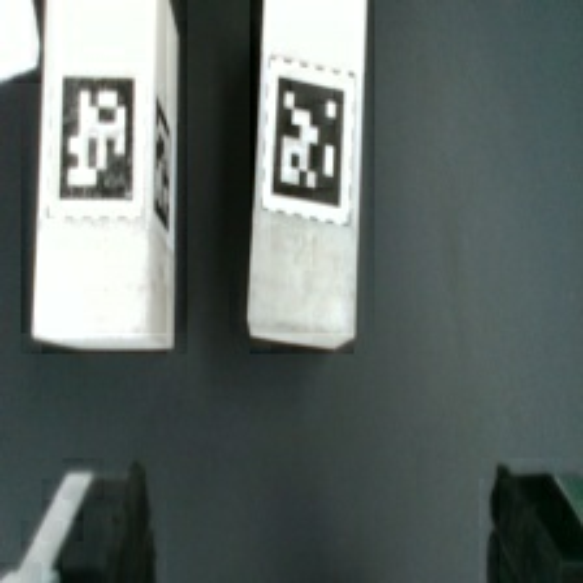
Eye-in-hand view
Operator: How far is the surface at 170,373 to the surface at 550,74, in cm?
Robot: About 15.6cm, straight-line.
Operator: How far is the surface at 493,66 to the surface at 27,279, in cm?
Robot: About 17.2cm, straight-line.
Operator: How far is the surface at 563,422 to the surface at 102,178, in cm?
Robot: About 16.0cm, straight-line.
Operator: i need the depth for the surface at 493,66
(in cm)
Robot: Looks like 15.8cm.
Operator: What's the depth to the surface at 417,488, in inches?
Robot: That's 5.6in.
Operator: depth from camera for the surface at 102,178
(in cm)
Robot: It's about 11.2cm away.
